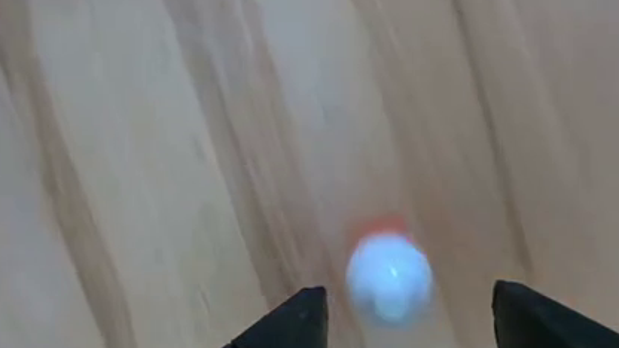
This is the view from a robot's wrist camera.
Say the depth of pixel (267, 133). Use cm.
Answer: 13.4 cm
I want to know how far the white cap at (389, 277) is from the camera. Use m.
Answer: 0.119 m
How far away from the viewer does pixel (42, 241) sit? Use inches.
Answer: 5.6 in
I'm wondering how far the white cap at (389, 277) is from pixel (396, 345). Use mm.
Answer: 25 mm
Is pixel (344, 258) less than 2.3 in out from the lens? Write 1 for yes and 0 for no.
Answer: 0
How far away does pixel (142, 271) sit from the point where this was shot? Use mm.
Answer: 138 mm
